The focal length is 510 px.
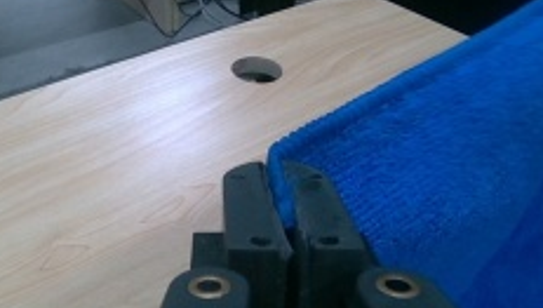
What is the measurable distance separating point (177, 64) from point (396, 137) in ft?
1.241

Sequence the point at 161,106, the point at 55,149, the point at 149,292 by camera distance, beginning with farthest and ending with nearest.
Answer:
the point at 161,106, the point at 55,149, the point at 149,292

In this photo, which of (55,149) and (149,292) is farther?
(55,149)

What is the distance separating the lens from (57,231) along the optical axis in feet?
1.028

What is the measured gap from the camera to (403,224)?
126 millimetres

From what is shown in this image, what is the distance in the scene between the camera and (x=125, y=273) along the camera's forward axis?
0.969 feet

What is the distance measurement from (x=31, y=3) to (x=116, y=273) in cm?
183.8

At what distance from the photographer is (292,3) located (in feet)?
5.413

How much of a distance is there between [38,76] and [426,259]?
155.3 cm

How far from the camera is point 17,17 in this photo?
1733mm

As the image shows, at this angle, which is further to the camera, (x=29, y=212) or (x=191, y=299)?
(x=29, y=212)

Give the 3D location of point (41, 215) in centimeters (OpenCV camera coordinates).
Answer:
(-15.2, 4.0, 32.2)

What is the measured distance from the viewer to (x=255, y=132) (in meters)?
0.418

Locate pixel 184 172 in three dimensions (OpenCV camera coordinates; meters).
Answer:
(-0.065, 0.014, 0.371)

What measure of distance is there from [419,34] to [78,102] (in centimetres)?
38.0

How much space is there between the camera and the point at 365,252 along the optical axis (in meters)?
0.079

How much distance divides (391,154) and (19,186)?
0.952 ft

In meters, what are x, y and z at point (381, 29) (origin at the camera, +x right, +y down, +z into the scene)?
(0.122, -0.139, 0.595)

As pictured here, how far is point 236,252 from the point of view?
7.8cm

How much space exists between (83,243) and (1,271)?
0.050m

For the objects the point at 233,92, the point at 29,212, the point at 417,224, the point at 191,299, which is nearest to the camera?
the point at 191,299

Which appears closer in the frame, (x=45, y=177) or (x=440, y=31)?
(x=45, y=177)

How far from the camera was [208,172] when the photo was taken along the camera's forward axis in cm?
37.5
